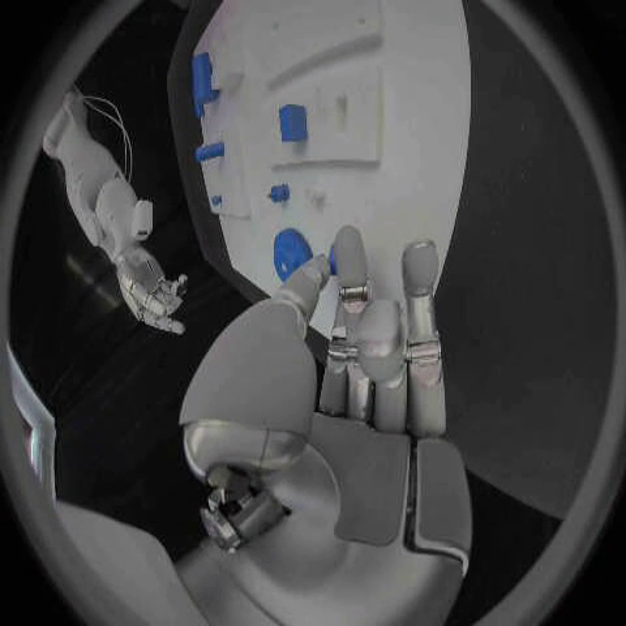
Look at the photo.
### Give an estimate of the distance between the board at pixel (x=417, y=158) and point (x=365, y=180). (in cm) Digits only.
4

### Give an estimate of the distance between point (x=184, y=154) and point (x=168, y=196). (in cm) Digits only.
72

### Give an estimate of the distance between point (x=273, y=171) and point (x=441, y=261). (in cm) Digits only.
17

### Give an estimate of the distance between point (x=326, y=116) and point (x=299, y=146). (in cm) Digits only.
3

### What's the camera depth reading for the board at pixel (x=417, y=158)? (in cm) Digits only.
8

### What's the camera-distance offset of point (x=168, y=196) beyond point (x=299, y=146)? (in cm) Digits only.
65

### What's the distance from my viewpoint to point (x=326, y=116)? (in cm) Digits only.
10

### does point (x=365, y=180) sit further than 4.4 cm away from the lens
Yes.

